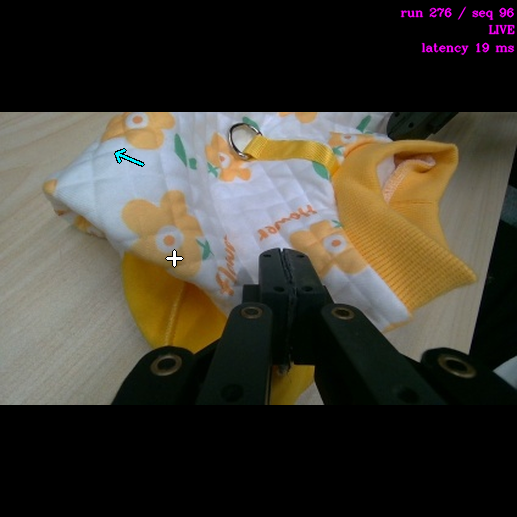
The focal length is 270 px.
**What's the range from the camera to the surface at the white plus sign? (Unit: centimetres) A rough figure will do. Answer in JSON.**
{"value_cm": 8}

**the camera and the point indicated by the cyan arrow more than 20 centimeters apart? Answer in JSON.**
{"value": false}

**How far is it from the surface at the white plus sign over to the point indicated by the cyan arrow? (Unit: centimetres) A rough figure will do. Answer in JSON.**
{"value_cm": 4}

